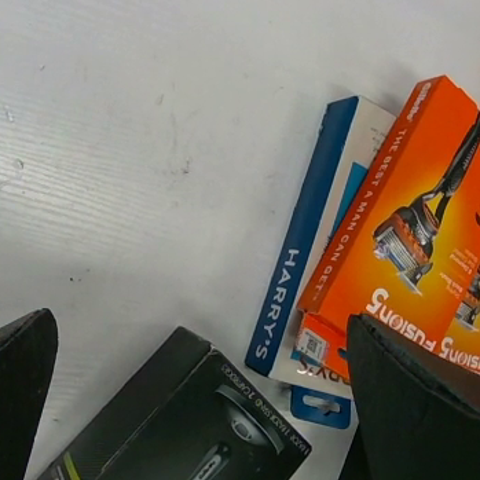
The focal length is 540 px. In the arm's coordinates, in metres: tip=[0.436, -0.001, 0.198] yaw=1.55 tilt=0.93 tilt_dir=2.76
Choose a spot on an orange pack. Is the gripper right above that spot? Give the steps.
Orange pack: at (406, 249)
Where the gripper would land: (85, 276)
Offset right in the image ≈ 0.186 m
Offset up in the image ≈ 0.016 m
Image right, in the arm's axes = (cos(yaw), sin(yaw)) = (cos(1.55), sin(1.55)) = (0.021, 1.000)
Image up, in the arm's axes = (-sin(yaw), cos(yaw)) = (-1.000, 0.021)
Move = offset right × image right + offset up × image up = 0.186 × (0.021, 1.000) + 0.016 × (-1.000, 0.021) = (-0.012, 0.186) m
Goal = tip + move = (0.436, -0.001) + (-0.012, 0.186) = (0.424, 0.185) m
Distance to move = √((-0.012)² + 0.186²) = 0.186 m
Lined up (within 0.02 m)? 0.186 ≥ 0.02, so no
